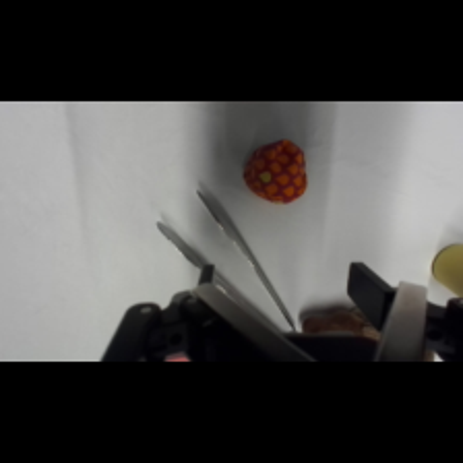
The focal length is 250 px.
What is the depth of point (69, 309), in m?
0.332
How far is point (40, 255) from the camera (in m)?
0.314
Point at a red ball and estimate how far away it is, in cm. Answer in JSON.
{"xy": [275, 172], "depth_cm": 24.6}
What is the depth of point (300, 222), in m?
0.312
